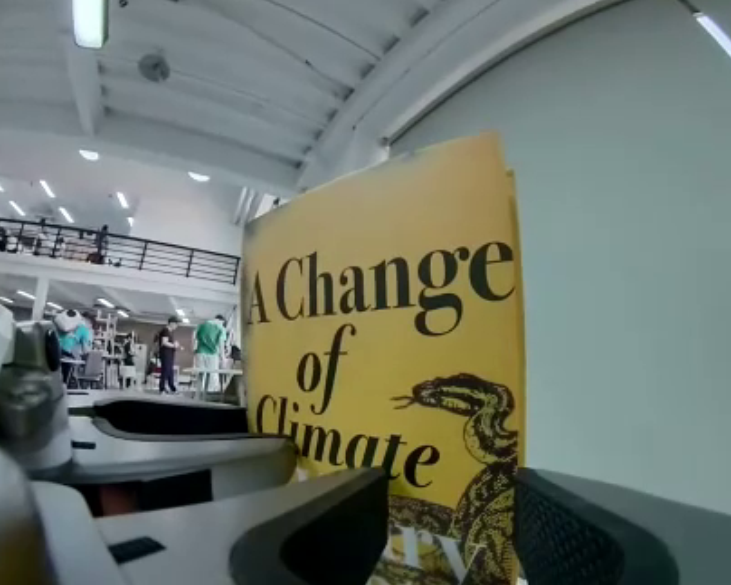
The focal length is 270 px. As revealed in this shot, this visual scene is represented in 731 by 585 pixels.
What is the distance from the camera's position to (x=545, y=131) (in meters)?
0.770

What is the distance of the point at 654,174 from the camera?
43.9 cm

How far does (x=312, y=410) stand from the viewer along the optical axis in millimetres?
122

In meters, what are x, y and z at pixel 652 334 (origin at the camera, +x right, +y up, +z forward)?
(0.644, -0.073, 0.396)

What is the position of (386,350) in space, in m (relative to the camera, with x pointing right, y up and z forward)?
(0.008, -0.022, 0.104)

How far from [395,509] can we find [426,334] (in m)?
0.075

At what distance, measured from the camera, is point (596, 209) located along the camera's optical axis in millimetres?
579

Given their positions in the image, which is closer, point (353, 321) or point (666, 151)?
point (353, 321)

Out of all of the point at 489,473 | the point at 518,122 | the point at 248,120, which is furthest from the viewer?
the point at 248,120

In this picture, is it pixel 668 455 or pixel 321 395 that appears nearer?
pixel 321 395

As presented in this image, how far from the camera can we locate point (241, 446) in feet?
0.347

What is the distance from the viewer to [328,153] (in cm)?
212.1

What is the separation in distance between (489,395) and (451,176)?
8.3 centimetres

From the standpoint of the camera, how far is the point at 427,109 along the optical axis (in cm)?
143.0

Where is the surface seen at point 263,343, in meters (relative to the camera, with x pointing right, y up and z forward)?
(-0.054, -0.025, 0.144)

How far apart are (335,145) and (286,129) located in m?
0.490

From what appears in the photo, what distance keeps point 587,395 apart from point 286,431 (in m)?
0.727

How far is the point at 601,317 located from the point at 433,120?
1375 millimetres

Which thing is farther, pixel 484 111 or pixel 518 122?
pixel 484 111

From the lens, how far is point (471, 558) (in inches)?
2.82

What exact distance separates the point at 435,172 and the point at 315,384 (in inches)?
4.06

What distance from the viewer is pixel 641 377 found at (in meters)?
0.395

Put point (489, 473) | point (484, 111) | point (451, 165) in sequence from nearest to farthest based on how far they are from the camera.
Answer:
point (489, 473)
point (451, 165)
point (484, 111)
